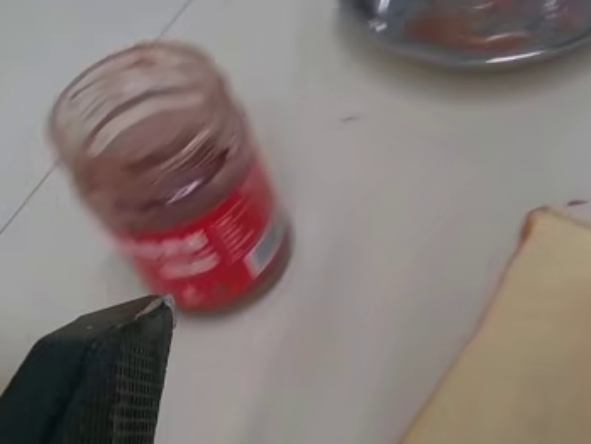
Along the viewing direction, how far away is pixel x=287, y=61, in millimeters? 330 mm
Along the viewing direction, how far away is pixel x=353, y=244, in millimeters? 249 mm
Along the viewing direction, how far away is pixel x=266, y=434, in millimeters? 210 mm
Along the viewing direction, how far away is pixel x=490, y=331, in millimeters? 197 mm
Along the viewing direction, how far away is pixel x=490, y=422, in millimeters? 180 mm
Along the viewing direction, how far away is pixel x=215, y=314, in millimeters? 245 mm
